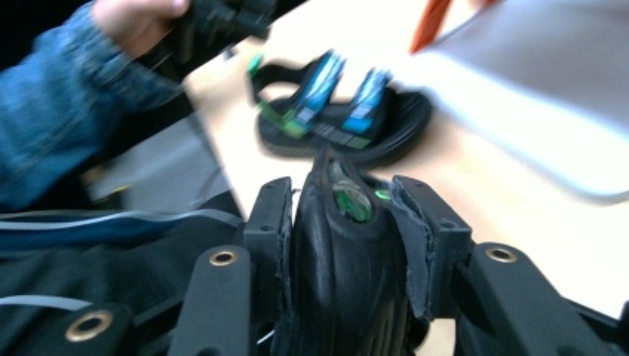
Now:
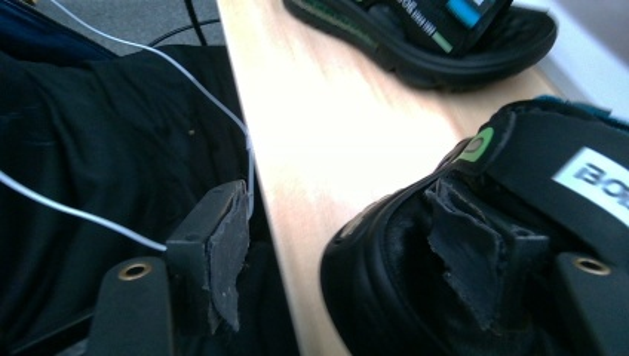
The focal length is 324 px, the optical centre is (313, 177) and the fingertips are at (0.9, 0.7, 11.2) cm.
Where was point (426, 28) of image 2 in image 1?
[340, 142]
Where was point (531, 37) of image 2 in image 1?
[419, 110]
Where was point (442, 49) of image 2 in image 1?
[356, 149]
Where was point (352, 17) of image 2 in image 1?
[303, 146]
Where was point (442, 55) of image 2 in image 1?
[360, 151]
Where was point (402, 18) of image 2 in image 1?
[326, 141]
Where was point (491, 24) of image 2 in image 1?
[388, 114]
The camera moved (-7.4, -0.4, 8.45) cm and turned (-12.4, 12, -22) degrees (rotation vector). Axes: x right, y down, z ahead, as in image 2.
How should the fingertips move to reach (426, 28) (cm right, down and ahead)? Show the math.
Same point in image 1: (340, 142)
Lens distortion: small
With the camera's turn undone = (340, 142) rotated by (12.4, -12, 22) degrees = (299, 70)
Shift in x = 299 − 426 = -127 px
Pixels from centre = 299 − 313 = -14 px
Depth = (focal length × move right − pixels from centre × move ahead) ÷ shift = (324 × (-7.4) − (-14) × 8.45) ÷ (-127) = (-2397.6 − (-118.3)) ÷ (-127) = -2279.3 ÷ (-127) = 17.9 cm
Right of the camera = (x − centre x) × depth ÷ focal length = (426 − 313) × 17.9 ÷ 324 = 6.2 cm
Down from the camera = (y − centre y) × depth ÷ focal length = (28 − 177) × 17.9 ÷ 324 = -8.2 cm
From the fingertips = (right, down, depth) − fingertips = (6.2, -8.2, 17.9) − (0.9, 0.7, 11.2) = (5.3, -8.9, 6.7) cm
Would closing now pinch that exact spot? no
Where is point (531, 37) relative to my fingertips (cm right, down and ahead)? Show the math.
Same point in image 1: (419, 110)
Lens distortion: small
With the camera's turn undone = (419, 110) rotated by (12.4, -12, 22) degrees = (383, 73)
Shift in x = 383 − 531 = -148 px
Pixels from centre = 383 − 313 = 70 px
Depth = (focal length × move right − pixels from centre × move ahead) ÷ shift = (324 × (-7.4) − 70 × 8.45) ÷ (-148) = (-2397.6 − 591.5) ÷ (-148) = -2989.1 ÷ (-148) = 20.2 cm
Right of the camera ≈ 13.8 cm
Down from the camera ≈ -8.8 cm
From the fingertips = (right, down, depth) − fingertips = (13.8, -8.8, 20.2) − (0.9, 0.7, 11.2) = (12.9, -9.5, 9.0) cm
Would closing now pinch that exact spot? no
